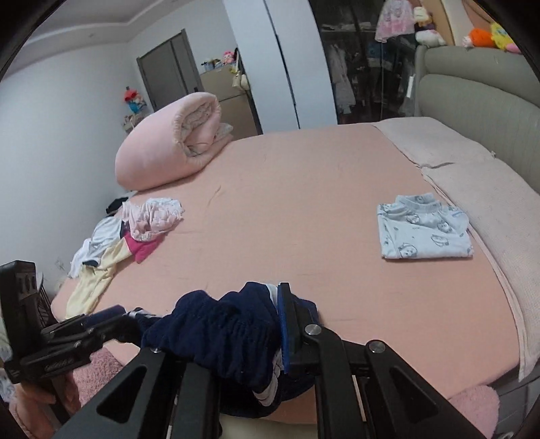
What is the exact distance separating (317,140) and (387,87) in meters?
1.497

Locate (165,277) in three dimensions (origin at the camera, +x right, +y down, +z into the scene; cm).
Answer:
(-26.8, 12.0, 48.1)

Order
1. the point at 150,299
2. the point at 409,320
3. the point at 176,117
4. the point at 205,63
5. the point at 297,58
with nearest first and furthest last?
1. the point at 409,320
2. the point at 150,299
3. the point at 176,117
4. the point at 297,58
5. the point at 205,63

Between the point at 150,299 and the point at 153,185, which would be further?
the point at 153,185

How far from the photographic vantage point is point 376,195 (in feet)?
1.721

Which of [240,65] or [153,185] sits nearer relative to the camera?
[153,185]

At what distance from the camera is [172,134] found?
82.8cm

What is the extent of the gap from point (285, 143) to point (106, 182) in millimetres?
2262

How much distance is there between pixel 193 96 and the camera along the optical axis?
0.975 meters

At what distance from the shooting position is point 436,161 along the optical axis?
1.788ft

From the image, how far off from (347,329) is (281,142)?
993 mm

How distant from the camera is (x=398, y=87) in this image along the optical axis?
1.465 meters

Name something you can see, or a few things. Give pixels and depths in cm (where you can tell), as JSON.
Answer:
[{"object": "rolled pink quilt", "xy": [169, 141], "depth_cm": 83.5}, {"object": "bed", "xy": [304, 209], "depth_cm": 55.5}, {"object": "grey headboard", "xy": [479, 101]}, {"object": "folded light-blue garment", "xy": [424, 232], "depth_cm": 34.5}, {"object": "pale pillow strip", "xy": [473, 175]}]

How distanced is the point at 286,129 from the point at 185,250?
6.095ft

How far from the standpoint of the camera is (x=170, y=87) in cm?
223.7

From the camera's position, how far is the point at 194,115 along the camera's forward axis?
1.002 m

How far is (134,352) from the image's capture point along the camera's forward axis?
320mm

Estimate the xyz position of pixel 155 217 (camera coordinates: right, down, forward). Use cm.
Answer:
(-38.9, -4.3, 63.5)
